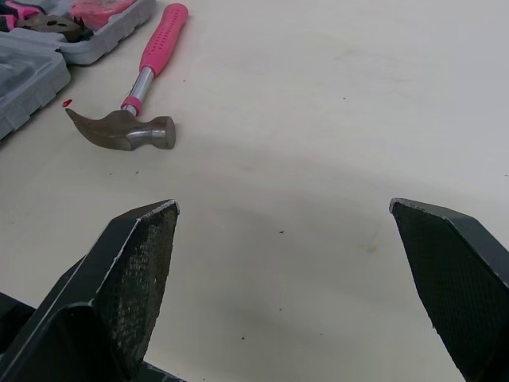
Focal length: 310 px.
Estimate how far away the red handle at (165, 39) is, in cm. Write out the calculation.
Physical span ≈ 1.9 cm
Endpoints: (153, 33), (174, 44)
Span in the image = √((174 − 153)² + (44 − 33)²) = 24 px
Distance from the camera = focal length × physical span ÷ span in the image = 310 × 1.9 ÷ 24 = 24.5 cm
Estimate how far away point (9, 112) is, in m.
0.194
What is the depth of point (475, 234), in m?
0.068
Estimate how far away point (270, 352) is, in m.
0.113
